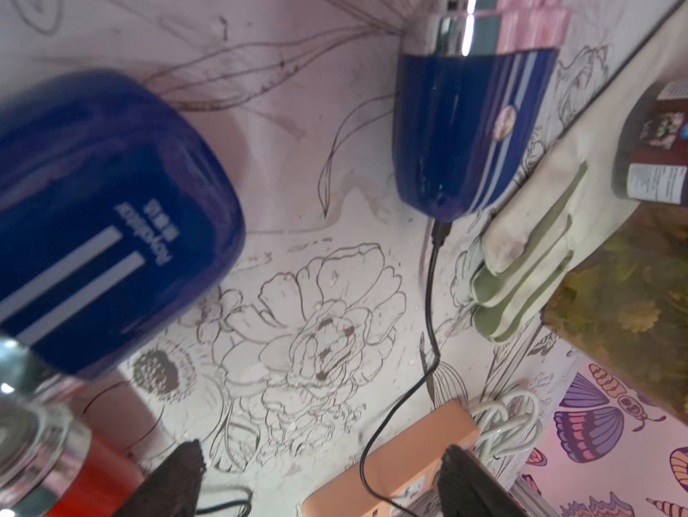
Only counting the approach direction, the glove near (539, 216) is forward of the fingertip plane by 12.3 cm.
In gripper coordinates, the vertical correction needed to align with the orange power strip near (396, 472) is 14.8 cm down.
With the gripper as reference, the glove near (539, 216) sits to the right.
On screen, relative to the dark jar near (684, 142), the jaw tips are lower.
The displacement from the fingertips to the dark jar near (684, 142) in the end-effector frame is 20.5 cm to the right, 7.0 cm up and 13.3 cm forward.
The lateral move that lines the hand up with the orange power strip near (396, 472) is 5.6 cm to the right.
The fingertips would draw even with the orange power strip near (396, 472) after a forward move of 9.7 cm.
